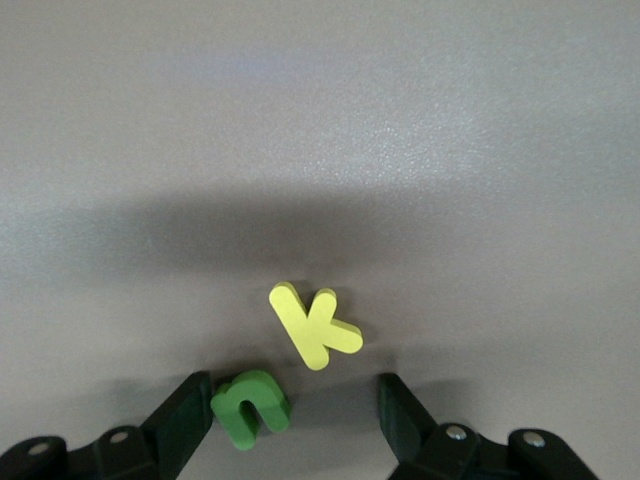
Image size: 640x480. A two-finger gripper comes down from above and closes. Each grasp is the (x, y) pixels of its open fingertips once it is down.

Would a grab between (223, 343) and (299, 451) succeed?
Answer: Yes

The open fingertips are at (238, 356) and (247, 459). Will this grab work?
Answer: Yes

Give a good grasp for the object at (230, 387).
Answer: [[198, 341], [302, 467]]

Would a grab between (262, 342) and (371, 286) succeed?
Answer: Yes

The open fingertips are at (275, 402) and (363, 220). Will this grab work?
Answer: No

